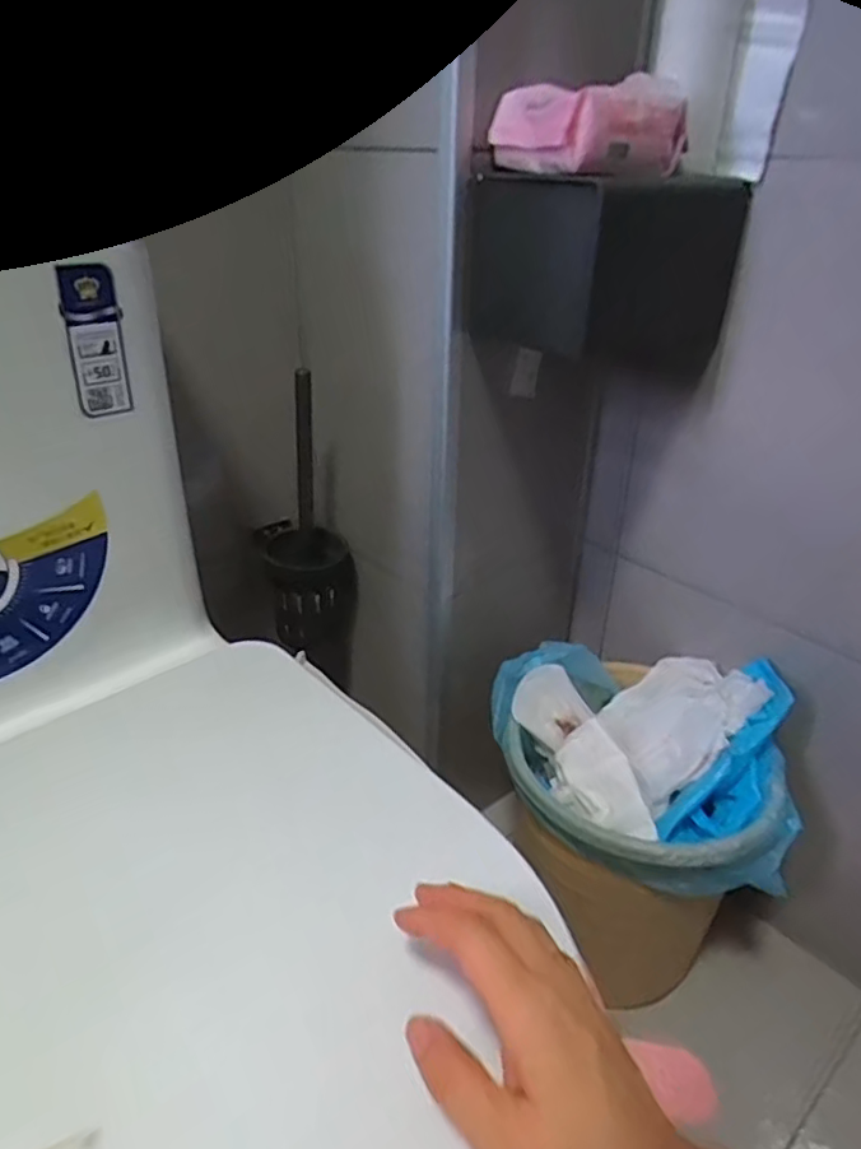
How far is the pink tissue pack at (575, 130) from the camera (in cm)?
56.3
